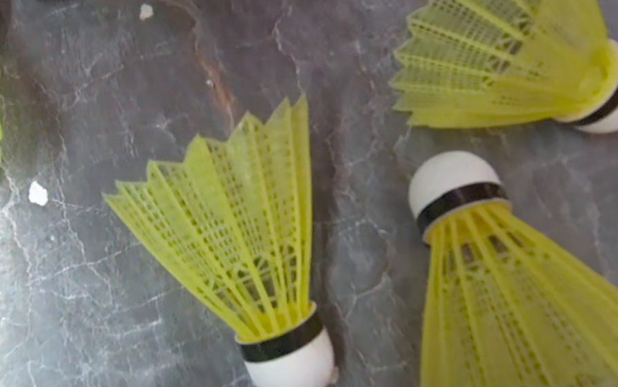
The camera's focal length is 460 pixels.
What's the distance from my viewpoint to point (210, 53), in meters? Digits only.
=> 0.181
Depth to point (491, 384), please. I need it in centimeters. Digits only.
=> 12.2
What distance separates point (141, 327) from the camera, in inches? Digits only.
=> 5.6
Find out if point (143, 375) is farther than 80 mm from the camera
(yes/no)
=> yes
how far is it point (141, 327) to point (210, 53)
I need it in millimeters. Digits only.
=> 100
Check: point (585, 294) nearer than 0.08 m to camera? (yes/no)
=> no
